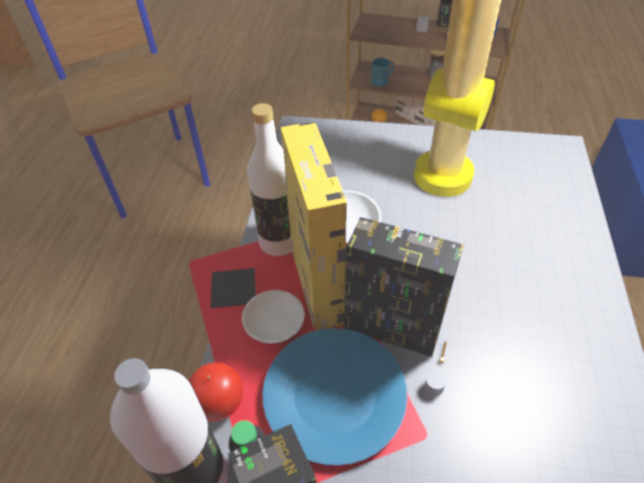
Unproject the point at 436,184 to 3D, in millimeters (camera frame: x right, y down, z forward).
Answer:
(231, -115, 1067)

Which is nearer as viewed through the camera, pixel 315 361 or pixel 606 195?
pixel 315 361

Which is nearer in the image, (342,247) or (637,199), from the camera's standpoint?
(342,247)

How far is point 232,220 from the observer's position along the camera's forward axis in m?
2.215

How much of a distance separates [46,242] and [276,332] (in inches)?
65.48

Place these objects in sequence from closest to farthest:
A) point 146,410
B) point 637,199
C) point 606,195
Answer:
point 146,410 → point 637,199 → point 606,195

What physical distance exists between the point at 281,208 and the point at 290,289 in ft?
0.484

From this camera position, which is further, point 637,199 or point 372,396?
point 637,199

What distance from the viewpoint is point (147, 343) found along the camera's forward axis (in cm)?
183.7

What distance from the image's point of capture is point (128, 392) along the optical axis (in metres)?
0.501

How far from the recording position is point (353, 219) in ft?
3.431

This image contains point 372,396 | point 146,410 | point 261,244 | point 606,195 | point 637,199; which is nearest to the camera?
point 146,410

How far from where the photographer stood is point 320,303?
82.5 centimetres

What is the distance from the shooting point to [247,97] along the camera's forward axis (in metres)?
2.809

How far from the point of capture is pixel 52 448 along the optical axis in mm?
1606

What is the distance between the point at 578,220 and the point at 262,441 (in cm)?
78.1

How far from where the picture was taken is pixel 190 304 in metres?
1.942

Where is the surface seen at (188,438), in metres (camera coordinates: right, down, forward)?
(-0.143, 0.211, 0.565)

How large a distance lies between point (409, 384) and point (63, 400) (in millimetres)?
1347

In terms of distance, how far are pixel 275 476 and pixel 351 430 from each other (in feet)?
0.812

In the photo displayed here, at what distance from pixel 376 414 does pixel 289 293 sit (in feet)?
0.823

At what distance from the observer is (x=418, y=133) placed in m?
1.229

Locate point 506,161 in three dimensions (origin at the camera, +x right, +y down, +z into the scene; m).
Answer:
(0.406, -0.176, 1.157)
